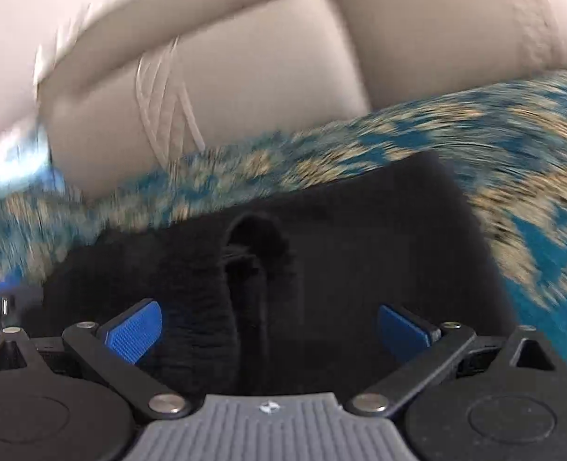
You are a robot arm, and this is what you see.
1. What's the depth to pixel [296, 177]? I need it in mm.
I'd say 338 mm.
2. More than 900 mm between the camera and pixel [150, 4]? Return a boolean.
false
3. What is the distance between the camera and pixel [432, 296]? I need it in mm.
164 mm or so.
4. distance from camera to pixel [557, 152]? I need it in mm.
Pixel [557, 152] sits about 212 mm away.
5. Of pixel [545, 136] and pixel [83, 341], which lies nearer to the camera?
Pixel [83, 341] is closest.
